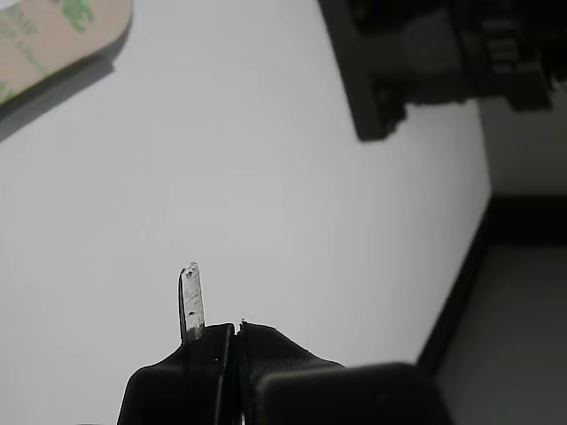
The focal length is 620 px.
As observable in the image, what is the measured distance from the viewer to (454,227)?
66.1 centimetres

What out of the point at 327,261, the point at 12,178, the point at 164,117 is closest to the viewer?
the point at 12,178

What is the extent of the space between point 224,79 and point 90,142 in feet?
0.33

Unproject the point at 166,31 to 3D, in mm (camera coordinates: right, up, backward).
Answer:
(-60, 91, -268)

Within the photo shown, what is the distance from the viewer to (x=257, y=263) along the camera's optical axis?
33.2 centimetres

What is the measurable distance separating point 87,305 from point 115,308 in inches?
0.63

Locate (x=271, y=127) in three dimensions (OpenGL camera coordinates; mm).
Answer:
(-12, 56, -346)

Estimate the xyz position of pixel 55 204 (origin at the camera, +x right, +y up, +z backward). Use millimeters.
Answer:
(-90, 8, -215)

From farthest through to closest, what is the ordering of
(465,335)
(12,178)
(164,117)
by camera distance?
1. (465,335)
2. (164,117)
3. (12,178)

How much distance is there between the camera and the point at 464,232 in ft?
2.30

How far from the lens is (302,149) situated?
376 millimetres

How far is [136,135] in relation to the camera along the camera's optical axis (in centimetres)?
25.3

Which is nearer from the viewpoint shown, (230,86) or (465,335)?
(230,86)

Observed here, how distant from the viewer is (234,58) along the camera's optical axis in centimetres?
31.5

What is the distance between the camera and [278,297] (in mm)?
350

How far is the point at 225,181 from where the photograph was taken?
1.010ft

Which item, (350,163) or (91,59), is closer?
(91,59)

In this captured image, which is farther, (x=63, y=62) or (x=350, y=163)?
(x=350, y=163)

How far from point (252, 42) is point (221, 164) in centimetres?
7.8

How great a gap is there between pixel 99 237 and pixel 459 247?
0.52 meters

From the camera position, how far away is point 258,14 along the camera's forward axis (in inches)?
13.17

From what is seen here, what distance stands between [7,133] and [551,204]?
81.8 cm

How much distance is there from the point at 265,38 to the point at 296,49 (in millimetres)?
36
